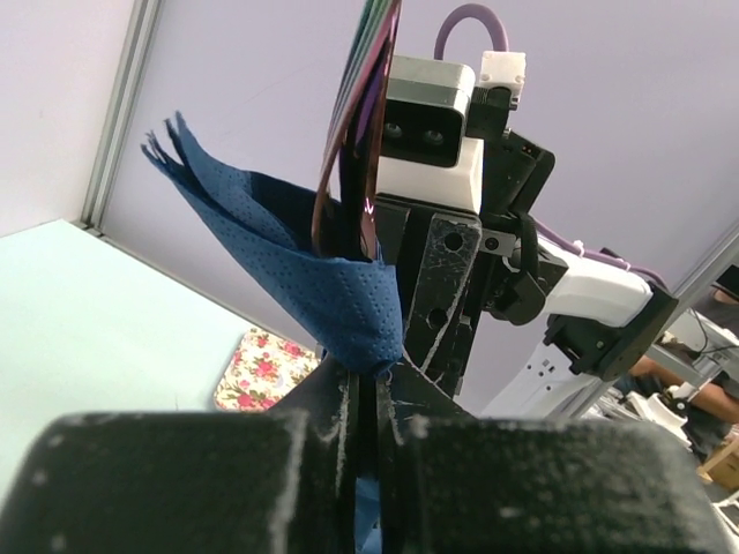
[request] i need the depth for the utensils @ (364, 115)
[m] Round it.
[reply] 0.09 metres
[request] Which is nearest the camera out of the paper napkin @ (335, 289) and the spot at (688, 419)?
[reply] The paper napkin @ (335, 289)
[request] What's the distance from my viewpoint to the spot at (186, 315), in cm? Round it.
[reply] 79 centimetres
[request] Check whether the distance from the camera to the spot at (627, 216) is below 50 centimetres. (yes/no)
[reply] No
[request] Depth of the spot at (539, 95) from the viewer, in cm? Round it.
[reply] 71 centimetres
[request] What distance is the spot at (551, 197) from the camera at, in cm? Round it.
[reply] 77 centimetres
